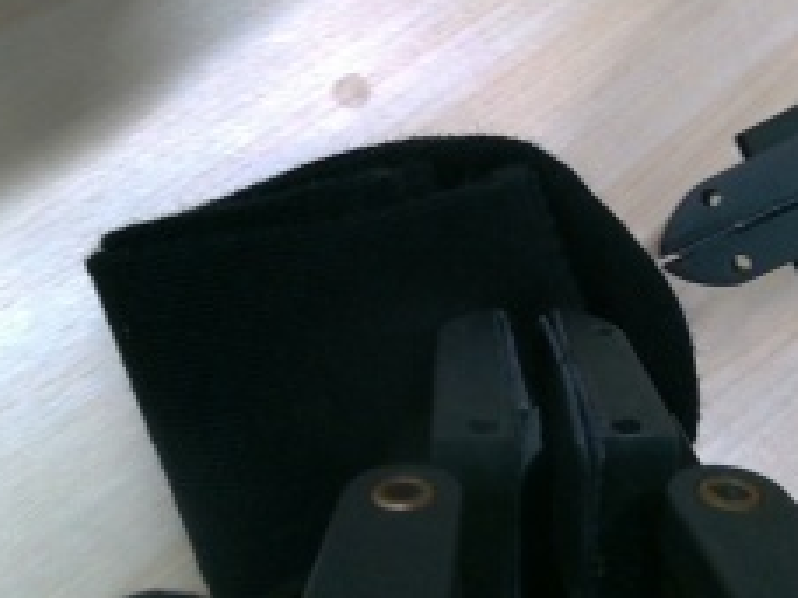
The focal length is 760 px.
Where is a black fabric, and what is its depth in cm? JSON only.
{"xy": [285, 295], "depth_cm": 9.1}
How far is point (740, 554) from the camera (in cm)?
6.2
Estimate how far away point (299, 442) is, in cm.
9.4
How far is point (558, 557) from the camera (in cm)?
8.3
